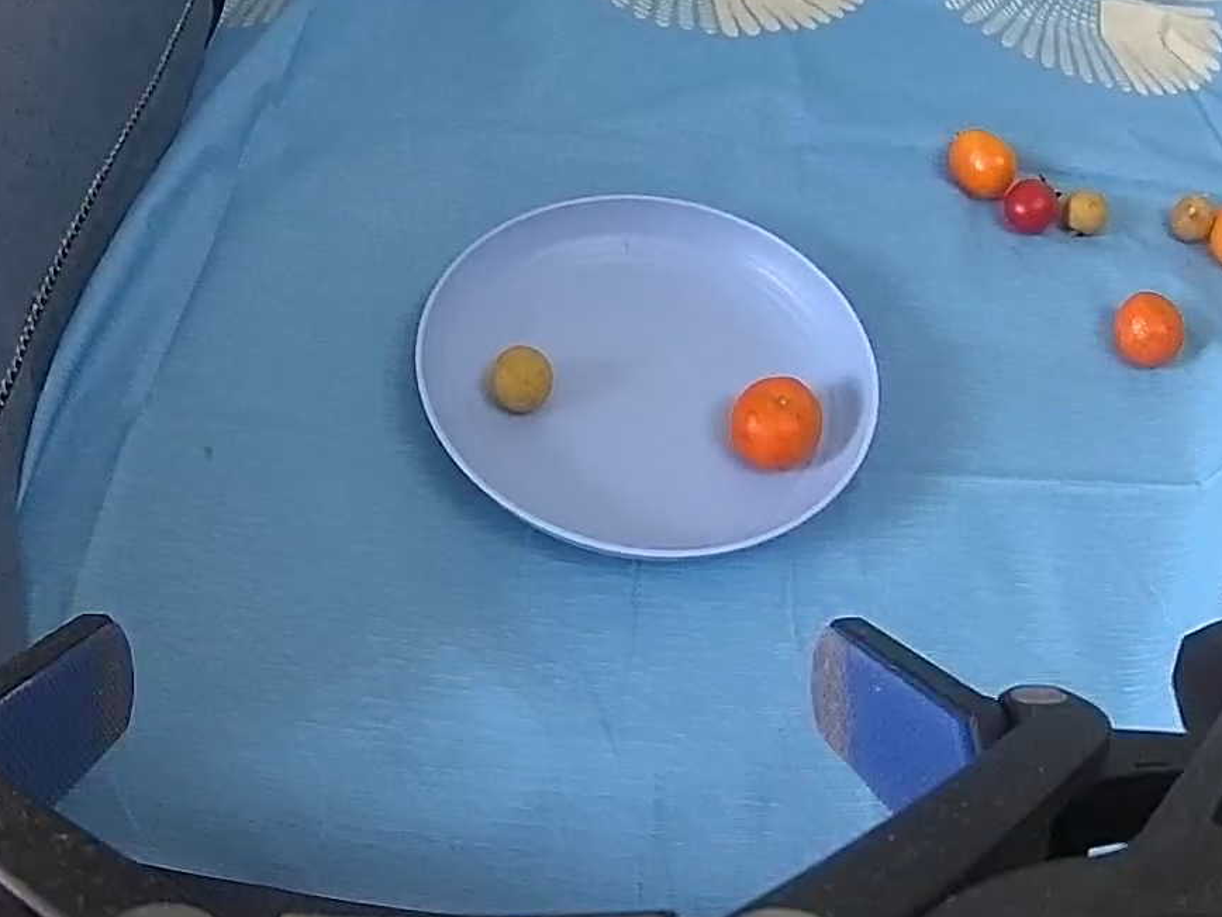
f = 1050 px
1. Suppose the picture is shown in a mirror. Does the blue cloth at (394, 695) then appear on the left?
No.
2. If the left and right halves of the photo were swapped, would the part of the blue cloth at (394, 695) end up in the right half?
Yes.
